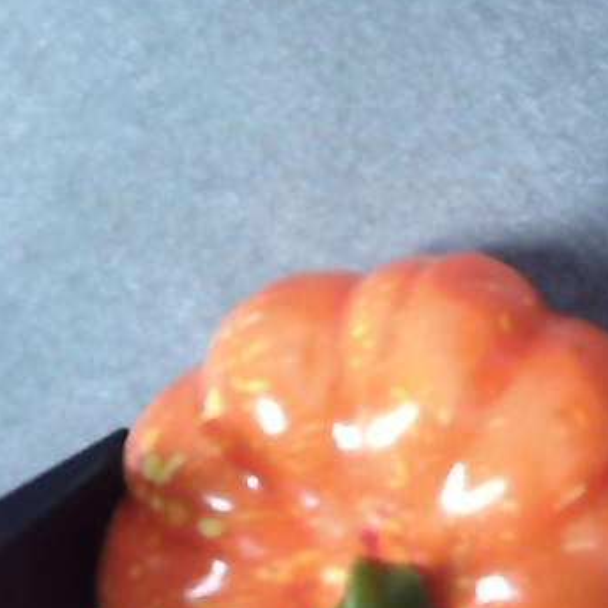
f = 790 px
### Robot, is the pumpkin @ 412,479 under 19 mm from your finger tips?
no

